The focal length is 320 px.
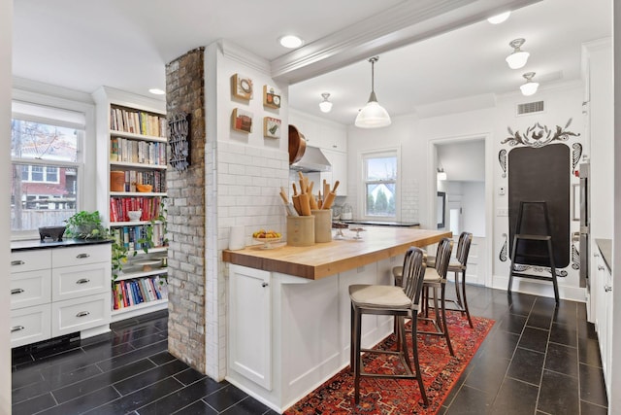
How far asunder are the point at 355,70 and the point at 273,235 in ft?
7.39

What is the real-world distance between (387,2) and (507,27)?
1.35m

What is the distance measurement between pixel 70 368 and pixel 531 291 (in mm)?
5139

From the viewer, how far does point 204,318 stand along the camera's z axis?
2.46 metres

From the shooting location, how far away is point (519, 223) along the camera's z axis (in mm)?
4328

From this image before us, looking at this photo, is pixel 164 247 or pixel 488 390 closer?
pixel 488 390

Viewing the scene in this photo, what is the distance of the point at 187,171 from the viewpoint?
2.61 meters

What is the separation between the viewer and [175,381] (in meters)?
2.34

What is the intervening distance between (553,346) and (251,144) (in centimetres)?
308

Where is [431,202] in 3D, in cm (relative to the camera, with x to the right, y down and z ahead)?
(192, -8, 515)

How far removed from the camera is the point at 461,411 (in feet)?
6.42

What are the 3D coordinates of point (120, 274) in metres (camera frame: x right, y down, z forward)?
(-2.13, 0.75, 3.64)

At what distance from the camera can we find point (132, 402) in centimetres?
209

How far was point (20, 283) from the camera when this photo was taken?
2.72m

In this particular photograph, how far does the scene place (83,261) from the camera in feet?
10.2

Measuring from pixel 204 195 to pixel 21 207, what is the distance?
2268 mm

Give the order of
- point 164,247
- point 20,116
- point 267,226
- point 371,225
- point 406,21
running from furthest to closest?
point 371,225
point 164,247
point 20,116
point 267,226
point 406,21

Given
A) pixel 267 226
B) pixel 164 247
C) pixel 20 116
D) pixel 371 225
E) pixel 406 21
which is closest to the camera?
pixel 406 21

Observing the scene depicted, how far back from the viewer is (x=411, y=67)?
3.51m

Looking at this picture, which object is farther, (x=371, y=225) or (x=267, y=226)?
(x=371, y=225)

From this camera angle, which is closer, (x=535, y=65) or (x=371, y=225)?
(x=535, y=65)

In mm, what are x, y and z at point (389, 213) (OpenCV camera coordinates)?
(1423, 105, 5844)

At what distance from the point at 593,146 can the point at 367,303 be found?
9.50ft
